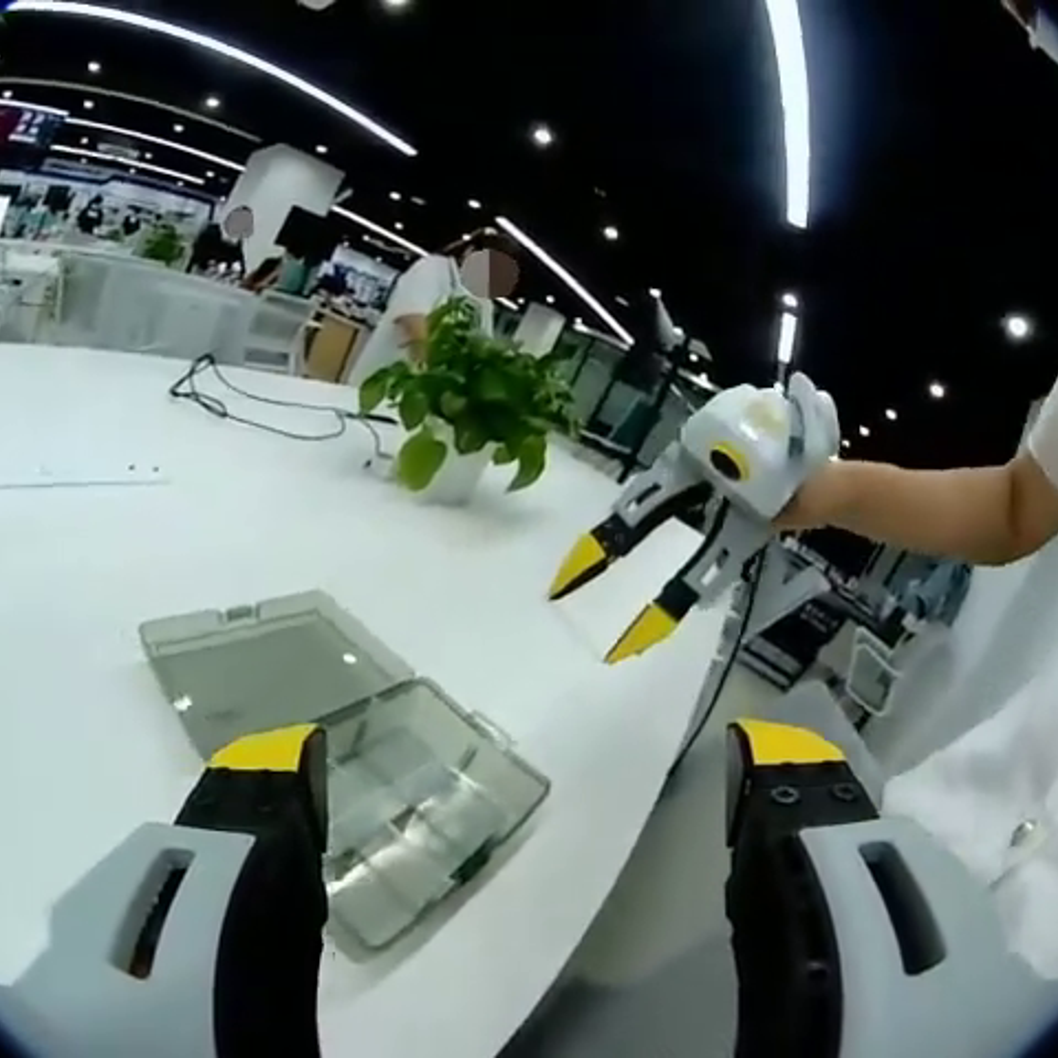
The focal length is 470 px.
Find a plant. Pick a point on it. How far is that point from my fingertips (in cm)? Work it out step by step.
Where the fingertips would meet: pixel (535, 744), depth ≈ 11.6 cm
Plant: pixel (499, 395), depth ≈ 65.4 cm
Forward = object depth - fingertip depth = 65.4 - 11.6 = 53.8 cm
Right of the fingertips ≈ -3.7 cm
Down from the fingertips ≈ -24.9 cm
Distance = sqrt(forward^2 + right^2 + down^2) = sqrt(53.8^2 + (-3.7)^2 + (-24.9)^2) = 59.4 cm
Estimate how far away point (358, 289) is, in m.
4.884
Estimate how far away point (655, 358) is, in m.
2.117
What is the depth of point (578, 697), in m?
0.439
